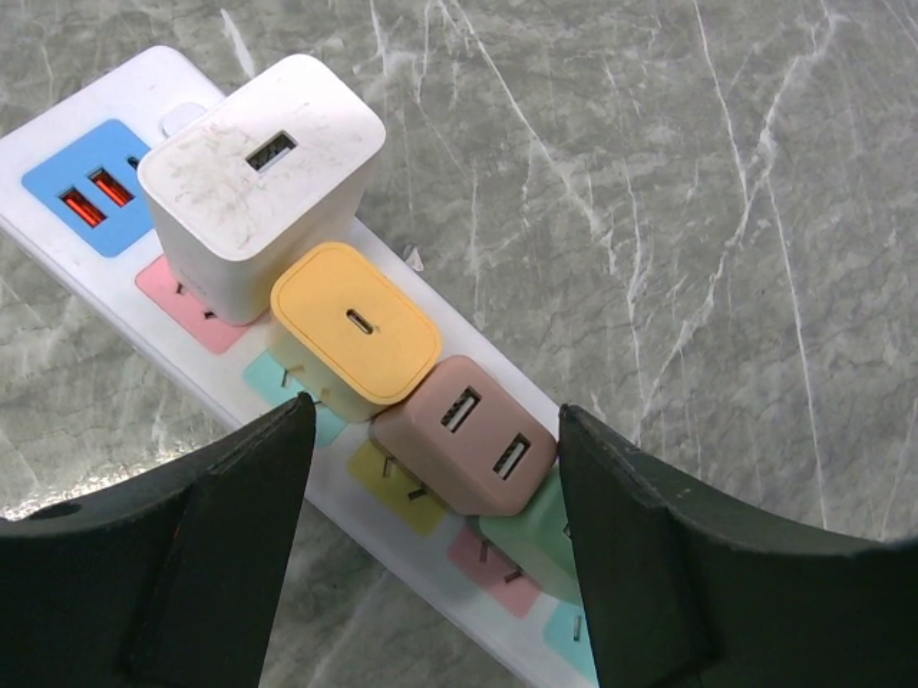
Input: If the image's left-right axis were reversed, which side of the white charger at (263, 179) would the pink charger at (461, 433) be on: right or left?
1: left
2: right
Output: 1: left
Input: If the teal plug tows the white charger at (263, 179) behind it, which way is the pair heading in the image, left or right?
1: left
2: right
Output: 2: right
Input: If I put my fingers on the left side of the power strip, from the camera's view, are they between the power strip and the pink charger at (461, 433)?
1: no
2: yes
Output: 1: no
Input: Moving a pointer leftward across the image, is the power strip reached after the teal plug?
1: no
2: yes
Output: 2: yes
